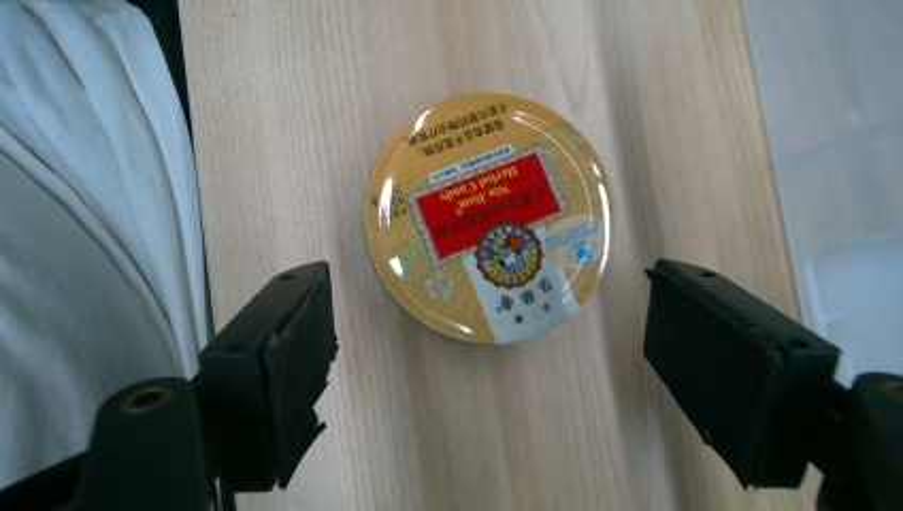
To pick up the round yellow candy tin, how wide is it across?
6.7 centimeters
